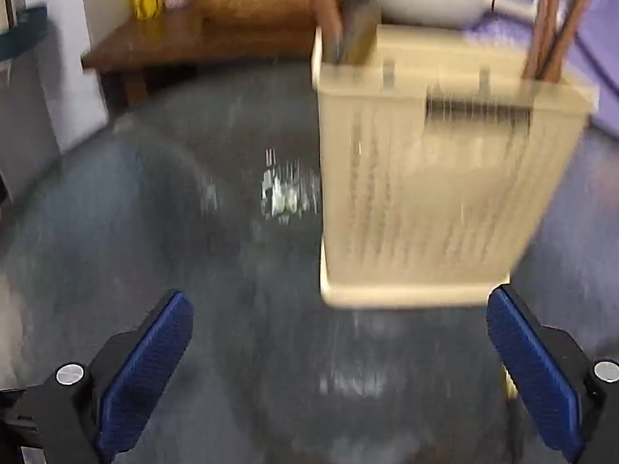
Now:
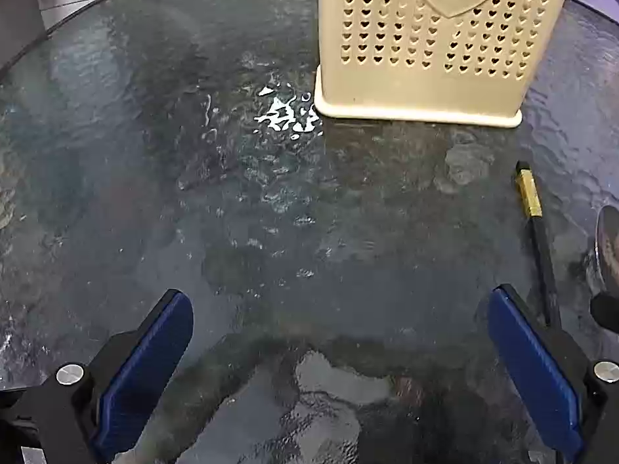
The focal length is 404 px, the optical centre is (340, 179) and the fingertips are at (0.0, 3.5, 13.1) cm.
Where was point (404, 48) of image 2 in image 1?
[402, 249]
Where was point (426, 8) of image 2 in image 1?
[424, 220]
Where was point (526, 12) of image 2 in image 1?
[516, 211]
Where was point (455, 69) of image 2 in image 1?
[449, 259]
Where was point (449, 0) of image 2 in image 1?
[445, 213]
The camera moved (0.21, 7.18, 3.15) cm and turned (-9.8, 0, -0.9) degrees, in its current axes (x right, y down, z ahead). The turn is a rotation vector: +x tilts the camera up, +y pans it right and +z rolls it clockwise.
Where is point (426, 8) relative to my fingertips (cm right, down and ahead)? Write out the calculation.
Same point in image 1: (424, 220)
Lens distortion: too large to triangulate
Estimated depth ≈ 18.7 cm
Right of the camera ≈ 4.3 cm
Down from the camera ≈ -8.6 cm
Offset = (right, down, depth) - fingertips = (4.3, -8.6, 18.7) - (0.0, 3.5, 13.1) = (4.3, -12.1, 5.6) cm
Between the fingers? no
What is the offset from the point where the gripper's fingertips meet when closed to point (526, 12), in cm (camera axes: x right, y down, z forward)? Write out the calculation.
Same point in image 1: (516, 211)
Lens distortion: too large to triangulate
Estimated depth ≈ 18.4 cm
Right of the camera ≈ 9.8 cm
Down from the camera ≈ -8.8 cm
Offset = (right, down, depth) - fingertips = (9.8, -8.8, 18.4) - (0.0, 3.5, 13.1) = (9.8, -12.3, 5.3) cm
Between the fingers? no
